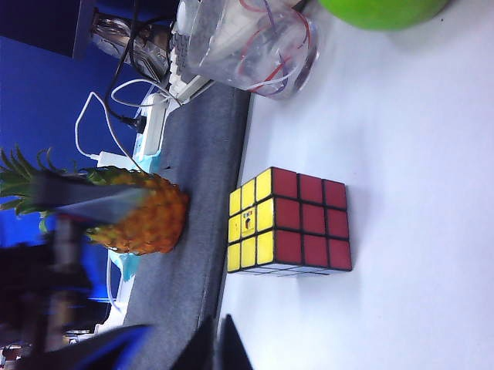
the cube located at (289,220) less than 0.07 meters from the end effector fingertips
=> No
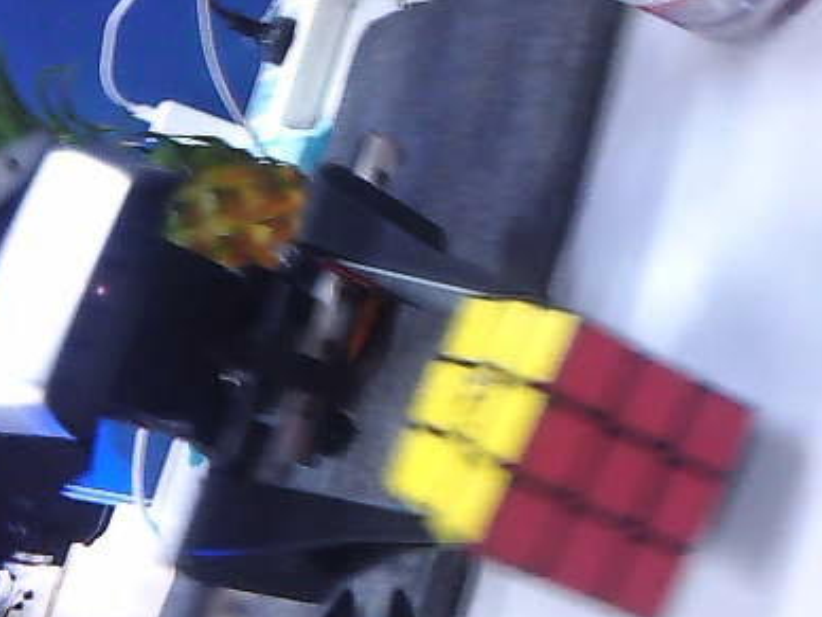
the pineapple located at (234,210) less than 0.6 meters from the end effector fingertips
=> Yes
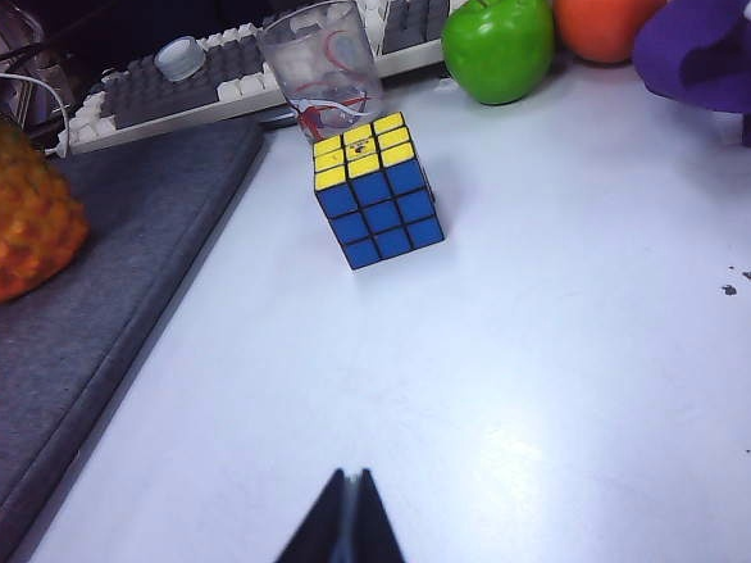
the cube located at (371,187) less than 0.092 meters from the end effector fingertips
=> No
